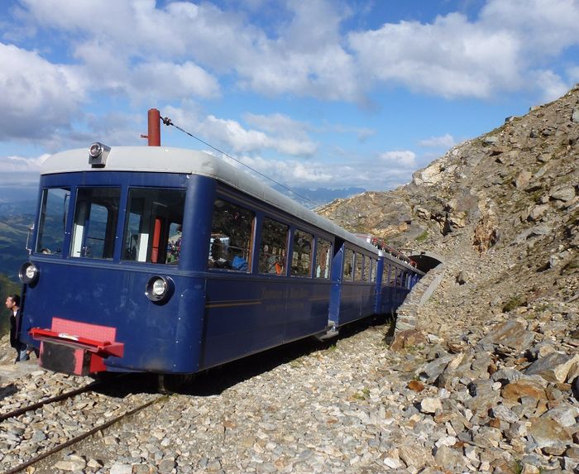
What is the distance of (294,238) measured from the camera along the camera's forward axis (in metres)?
8.68

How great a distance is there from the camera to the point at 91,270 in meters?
6.09

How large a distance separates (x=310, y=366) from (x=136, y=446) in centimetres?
517

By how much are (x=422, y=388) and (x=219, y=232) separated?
15.5ft

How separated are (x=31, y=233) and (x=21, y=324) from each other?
50.8 inches

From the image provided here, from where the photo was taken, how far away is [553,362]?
7.25 metres

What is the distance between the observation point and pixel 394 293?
20438 millimetres

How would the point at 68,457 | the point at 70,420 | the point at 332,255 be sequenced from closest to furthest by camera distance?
the point at 68,457
the point at 70,420
the point at 332,255

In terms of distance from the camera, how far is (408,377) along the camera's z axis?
938cm

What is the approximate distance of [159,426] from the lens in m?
5.77

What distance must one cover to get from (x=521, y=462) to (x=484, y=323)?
7.31 meters

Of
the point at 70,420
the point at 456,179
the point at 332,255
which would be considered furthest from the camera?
the point at 456,179

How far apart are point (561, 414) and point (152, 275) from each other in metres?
5.30

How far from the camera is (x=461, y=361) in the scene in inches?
352

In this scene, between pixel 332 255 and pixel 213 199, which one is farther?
pixel 332 255

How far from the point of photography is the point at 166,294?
5734 millimetres

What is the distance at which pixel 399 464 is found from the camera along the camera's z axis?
17.5 ft

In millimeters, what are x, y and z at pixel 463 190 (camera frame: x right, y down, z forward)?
(11622, -3092, 31953)

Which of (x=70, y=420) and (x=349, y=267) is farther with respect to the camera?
(x=349, y=267)

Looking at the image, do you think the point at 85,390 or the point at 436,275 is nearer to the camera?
the point at 85,390

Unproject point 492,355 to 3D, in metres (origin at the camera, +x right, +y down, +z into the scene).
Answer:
(3.81, 2.22, 8.98)

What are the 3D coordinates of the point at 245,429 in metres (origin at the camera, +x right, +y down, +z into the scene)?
(-0.56, 2.44, 6.06)

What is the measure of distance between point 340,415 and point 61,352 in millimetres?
3825
